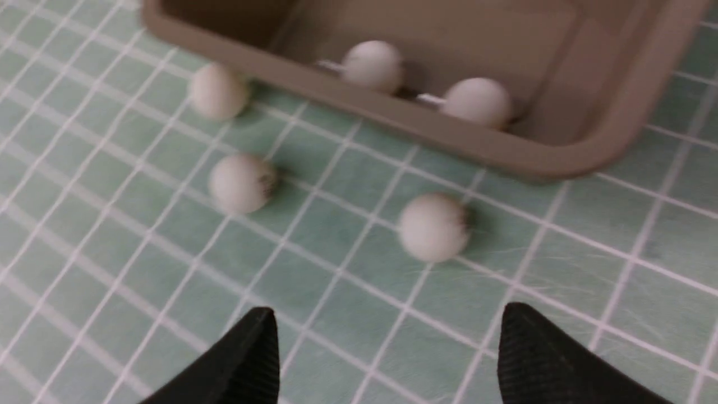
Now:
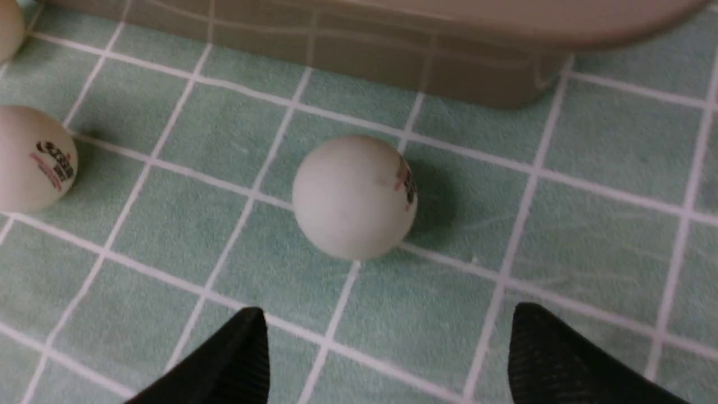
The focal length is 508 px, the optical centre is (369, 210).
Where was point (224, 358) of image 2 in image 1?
on the gripper
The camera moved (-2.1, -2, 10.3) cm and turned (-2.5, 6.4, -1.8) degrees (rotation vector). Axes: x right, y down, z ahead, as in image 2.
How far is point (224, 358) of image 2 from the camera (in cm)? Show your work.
Match in image 1: it moves with the camera, so can't triangulate
Estimated depth ~ 9.1 cm
